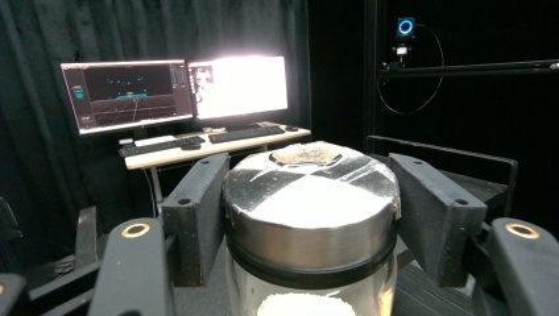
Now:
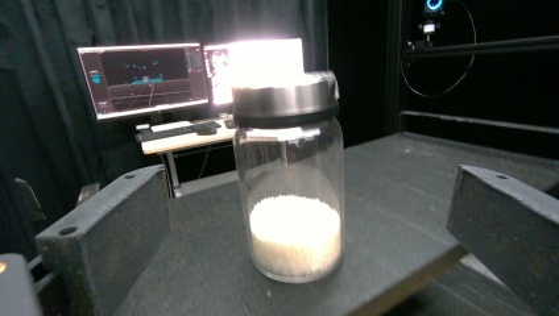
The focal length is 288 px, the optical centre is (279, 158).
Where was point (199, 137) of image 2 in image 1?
[184, 152]
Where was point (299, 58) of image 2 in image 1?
[282, 76]
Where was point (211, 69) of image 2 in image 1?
[195, 85]
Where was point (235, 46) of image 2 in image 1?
[219, 63]
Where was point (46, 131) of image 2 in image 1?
[25, 145]
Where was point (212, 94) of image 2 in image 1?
[197, 109]
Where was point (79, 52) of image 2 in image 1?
[62, 67]
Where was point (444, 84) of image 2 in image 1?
[417, 103]
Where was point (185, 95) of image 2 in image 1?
[169, 110]
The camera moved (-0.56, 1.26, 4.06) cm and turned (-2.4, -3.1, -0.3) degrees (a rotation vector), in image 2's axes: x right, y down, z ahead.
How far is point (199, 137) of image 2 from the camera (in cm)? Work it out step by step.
Match in image 1: (184, 152)
Lens distortion: small
Without the rotation = (184, 152) rotated by (2.4, 3.1, 0.3) degrees = (201, 140)
Parallax in y = 140 - 137 = 3 px, too small to triangulate
Depth by eye: about 151.2 cm
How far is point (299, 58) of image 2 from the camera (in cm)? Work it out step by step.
Match in image 1: (282, 76)
Lens distortion: small
Without the rotation = (282, 76) rotated by (2.4, 3.1, 0.3) degrees = (298, 63)
Parallax in y = 63 - 58 = 5 px, too small to triangulate
Depth by eye: about 200.7 cm
